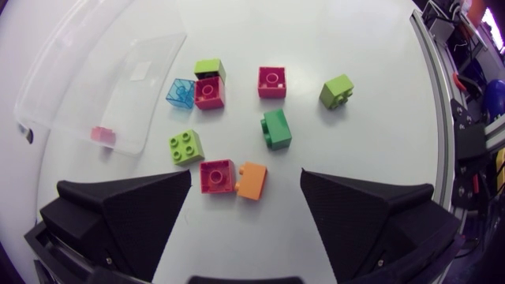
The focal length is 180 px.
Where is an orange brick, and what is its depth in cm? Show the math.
Pixel: (248, 186)
Edges: (246, 197), (254, 164)
Span in the image = sqrt((254 - 246)^2 + (197 - 164)^2) = 34 px
Real span: about 3.1 cm
Depth = focal length * real span / span in the image = 180 * 3.1 / 34 = 16.4 cm
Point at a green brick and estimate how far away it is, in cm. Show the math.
Pixel: (185, 144)
Edges: (180, 133), (190, 162)
Span in the image = sqrt((190 - 180)^2 + (162 - 133)^2) = 31 px
Real span: about 3.4 cm
Depth = focal length * real span / span in the image = 180 * 3.4 / 31 = 19.7 cm
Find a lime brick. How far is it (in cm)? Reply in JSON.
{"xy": [337, 87], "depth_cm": 17.0}
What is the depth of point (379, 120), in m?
0.180
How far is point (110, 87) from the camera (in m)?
0.271
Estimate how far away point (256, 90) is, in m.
0.219
